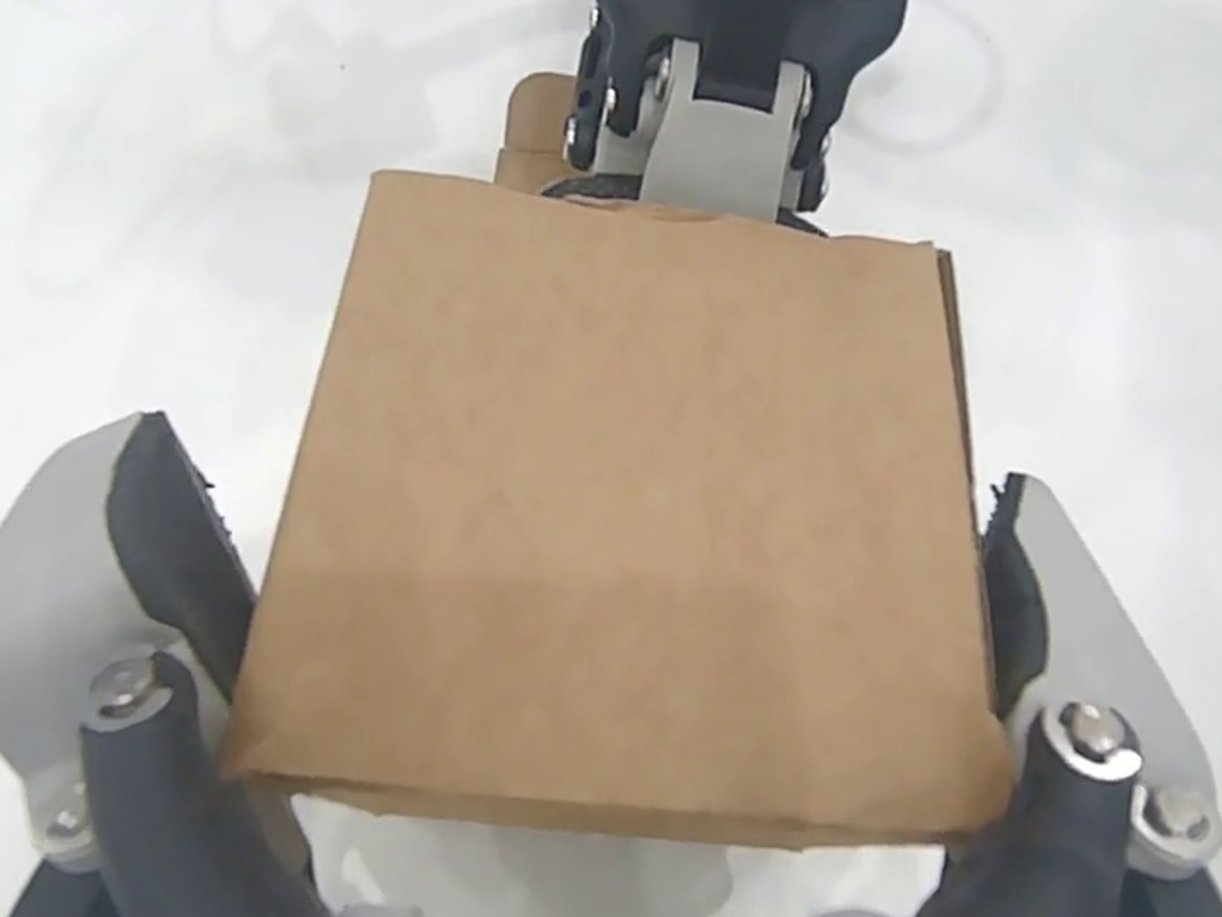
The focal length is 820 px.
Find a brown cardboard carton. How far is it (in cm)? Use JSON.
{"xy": [627, 528], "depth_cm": 9.7}
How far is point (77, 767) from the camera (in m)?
0.08
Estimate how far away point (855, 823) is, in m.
0.09
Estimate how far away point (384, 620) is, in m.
0.09
